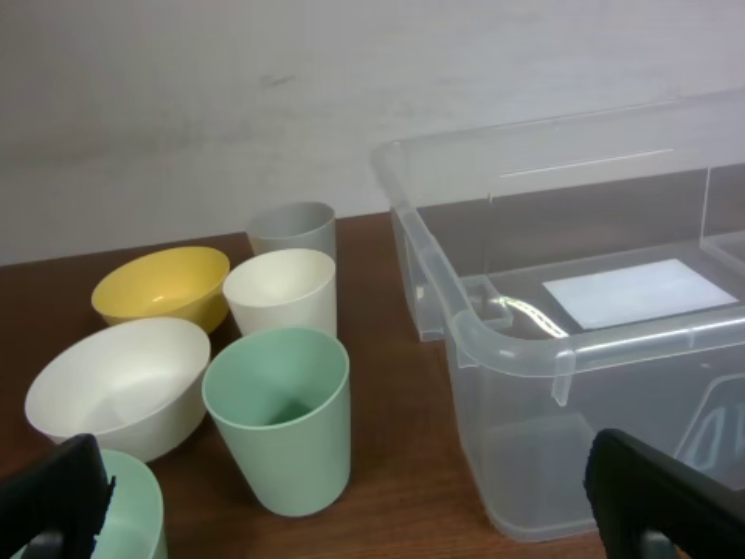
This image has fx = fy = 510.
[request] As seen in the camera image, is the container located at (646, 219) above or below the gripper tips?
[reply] above
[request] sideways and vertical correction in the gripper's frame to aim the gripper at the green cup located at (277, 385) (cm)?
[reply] left: 4.4 / down: 11.3
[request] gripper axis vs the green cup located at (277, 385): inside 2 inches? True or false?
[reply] false
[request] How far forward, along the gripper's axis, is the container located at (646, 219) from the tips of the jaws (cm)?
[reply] 35.1
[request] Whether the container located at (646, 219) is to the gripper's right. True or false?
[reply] true
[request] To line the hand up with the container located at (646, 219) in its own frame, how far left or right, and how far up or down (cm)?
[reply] right: 25.9 / down: 7.4
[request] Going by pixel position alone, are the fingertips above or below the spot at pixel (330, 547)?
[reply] above
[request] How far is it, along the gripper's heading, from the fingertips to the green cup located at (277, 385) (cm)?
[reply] 16.7
